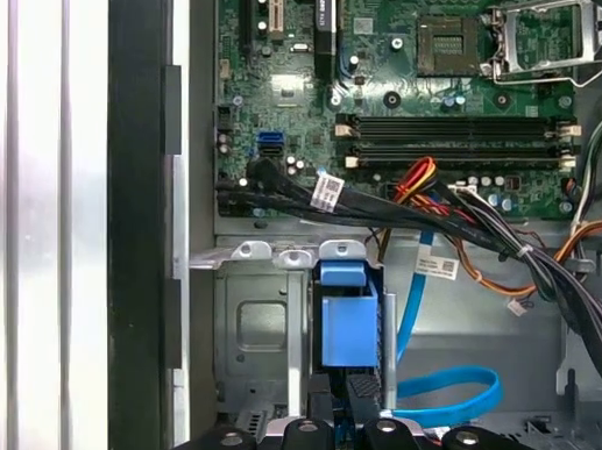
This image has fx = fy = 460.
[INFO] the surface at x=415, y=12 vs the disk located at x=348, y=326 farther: the surface at x=415, y=12
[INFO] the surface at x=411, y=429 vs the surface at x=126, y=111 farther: the surface at x=126, y=111
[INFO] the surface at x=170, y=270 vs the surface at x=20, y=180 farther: the surface at x=20, y=180
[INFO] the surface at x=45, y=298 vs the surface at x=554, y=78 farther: the surface at x=45, y=298
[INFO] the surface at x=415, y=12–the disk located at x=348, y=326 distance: 23.8 centimetres
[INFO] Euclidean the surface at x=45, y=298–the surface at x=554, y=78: 38.5 centimetres
